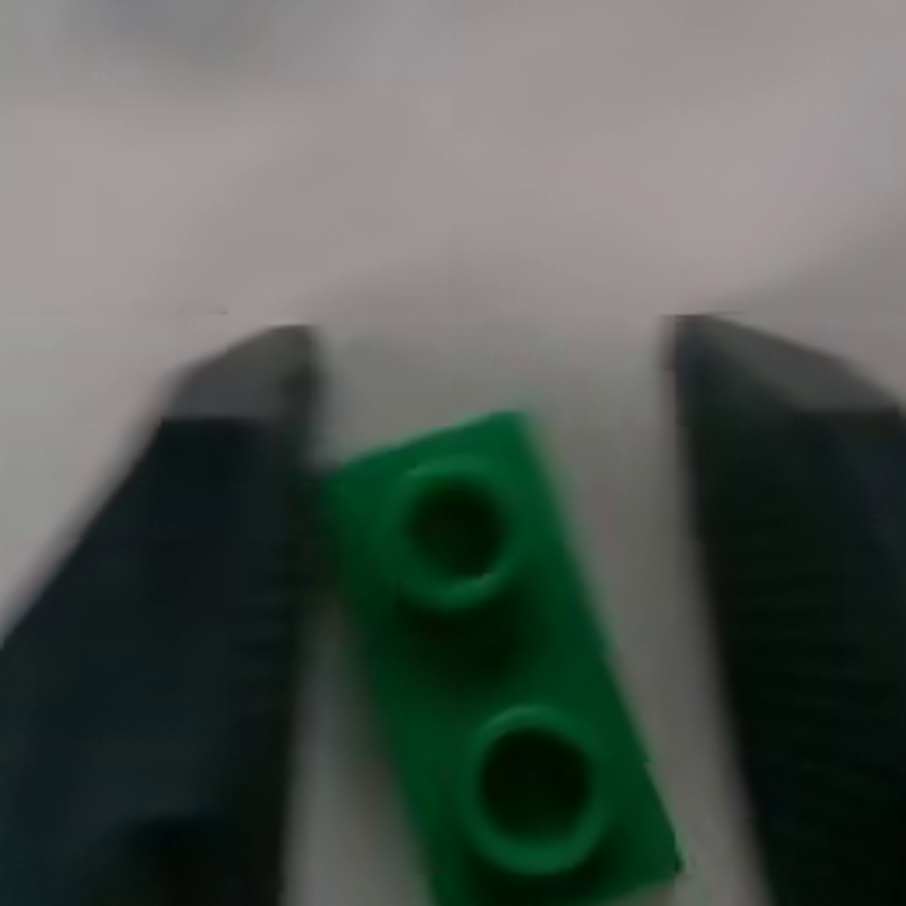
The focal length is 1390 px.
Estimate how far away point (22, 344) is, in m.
0.112
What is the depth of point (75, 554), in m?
0.072
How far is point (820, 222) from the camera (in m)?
0.113
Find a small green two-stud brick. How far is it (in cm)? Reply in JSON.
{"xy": [501, 680], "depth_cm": 9.1}
